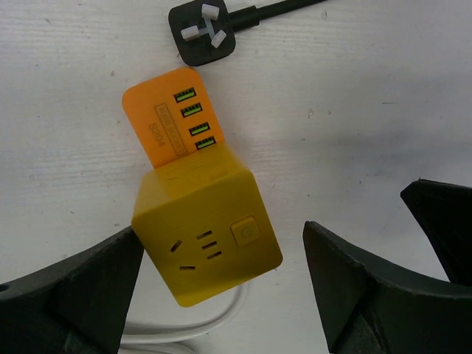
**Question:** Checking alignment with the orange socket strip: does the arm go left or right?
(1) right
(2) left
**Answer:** 2

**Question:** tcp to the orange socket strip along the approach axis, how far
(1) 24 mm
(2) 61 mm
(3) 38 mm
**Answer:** 2

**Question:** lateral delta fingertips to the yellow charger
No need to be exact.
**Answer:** left 10 mm

